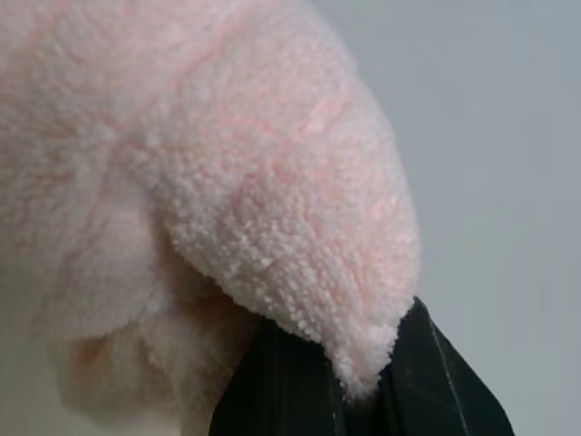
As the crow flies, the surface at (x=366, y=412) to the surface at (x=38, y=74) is 6 centimeters.
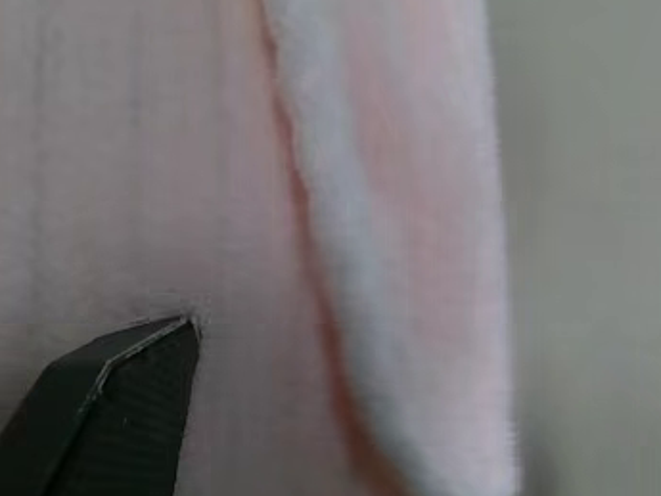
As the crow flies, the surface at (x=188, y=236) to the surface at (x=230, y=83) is 2 centimeters.
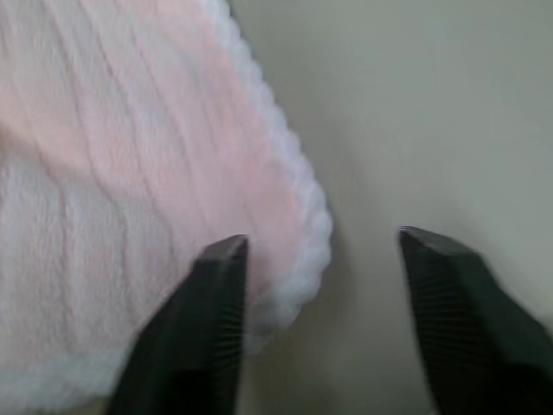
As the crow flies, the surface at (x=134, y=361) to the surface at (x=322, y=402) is 5 centimeters.
